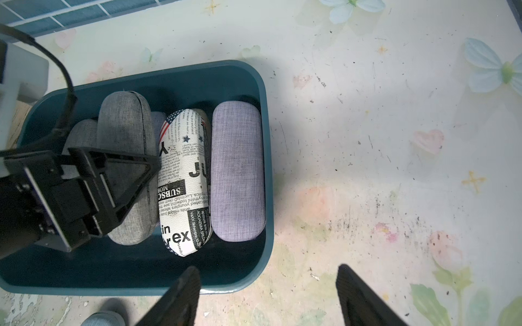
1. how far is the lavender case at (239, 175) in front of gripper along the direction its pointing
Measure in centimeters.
11.6 cm.
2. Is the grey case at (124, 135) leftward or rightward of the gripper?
Left.
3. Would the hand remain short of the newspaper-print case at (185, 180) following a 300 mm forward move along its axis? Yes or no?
No.
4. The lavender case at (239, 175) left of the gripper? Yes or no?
Yes.
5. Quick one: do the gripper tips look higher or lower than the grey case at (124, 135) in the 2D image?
Lower.
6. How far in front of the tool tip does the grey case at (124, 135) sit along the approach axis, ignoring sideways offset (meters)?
0.137 m.
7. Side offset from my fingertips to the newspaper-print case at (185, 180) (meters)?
Left: 0.089 m.
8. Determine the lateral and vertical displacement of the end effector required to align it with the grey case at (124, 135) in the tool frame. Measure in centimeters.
Left: 15.8 cm, up: 2.6 cm.
